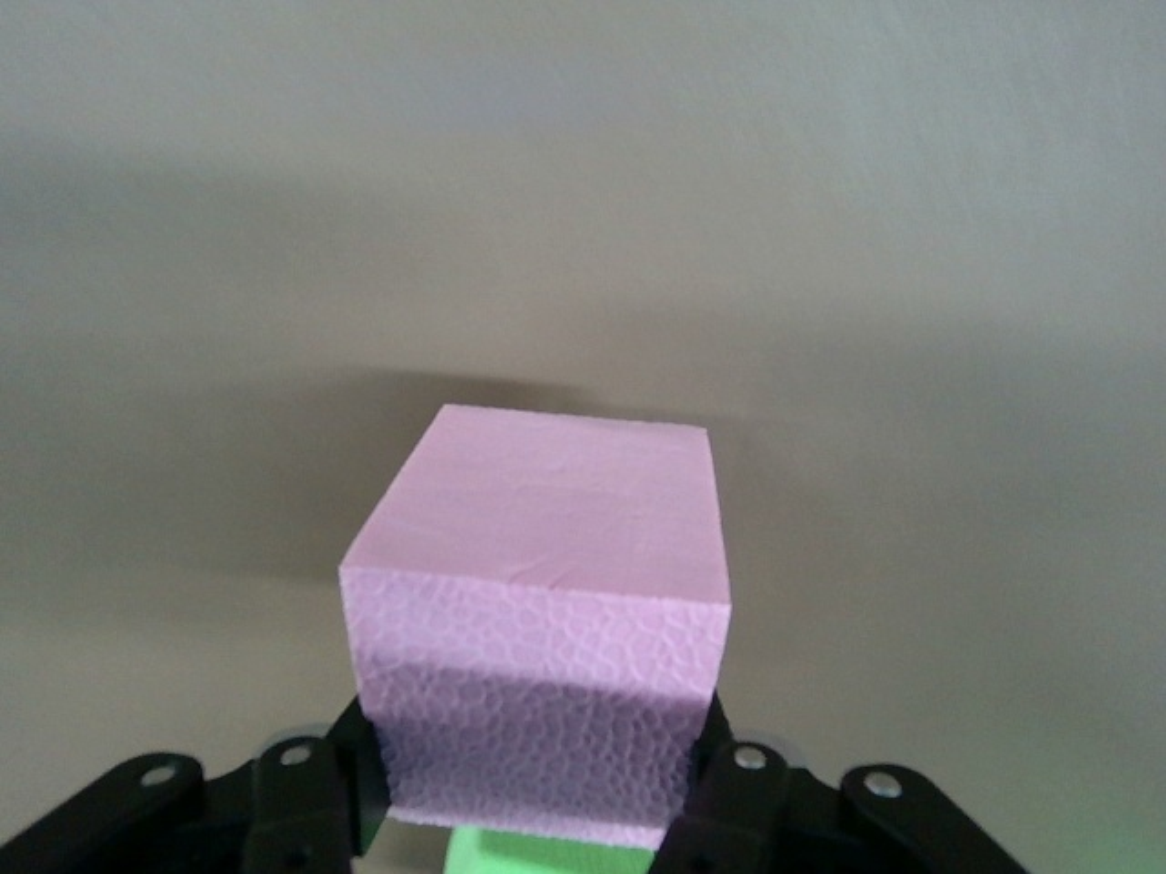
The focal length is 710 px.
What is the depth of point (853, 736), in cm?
27.2
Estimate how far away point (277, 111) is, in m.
0.18
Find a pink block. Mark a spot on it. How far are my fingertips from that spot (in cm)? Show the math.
Where the fingertips would meet: pixel (544, 711), depth ≈ 16.4 cm
Pink block: pixel (536, 578), depth ≈ 10.7 cm
Forward = object depth - fingertip depth = 10.7 - 16.4 = -5.7 cm
Right of the fingertips ≈ 0.2 cm
Down from the fingertips ≈ -4.2 cm
Distance = sqrt(forward^2 + right^2 + down^2) = sqrt((-5.7)^2 + 0.2^2 + (-4.2)^2) = 7.1 cm
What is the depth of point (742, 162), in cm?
18.7
